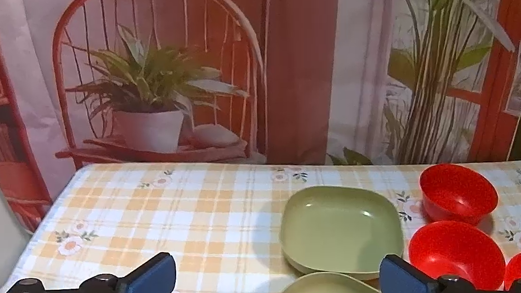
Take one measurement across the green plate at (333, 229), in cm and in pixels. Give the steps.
True span ≈ 14.5 cm
Opposite edges: (281, 225), (403, 239)
Span in the image = √((403 − 281)² + (239 − 225)²) = 123 px
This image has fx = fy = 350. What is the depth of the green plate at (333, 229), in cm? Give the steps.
Depth = focal length × true span / span in the image = 350 × 14.5 / 123 = 41.3 cm
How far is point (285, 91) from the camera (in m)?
0.560
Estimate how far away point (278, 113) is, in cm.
58.6
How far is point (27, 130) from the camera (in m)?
0.610
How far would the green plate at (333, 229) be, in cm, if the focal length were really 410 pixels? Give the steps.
Depth = focal length × true span / span in the image = 410 × 14.5 / 123 = 48.3 cm
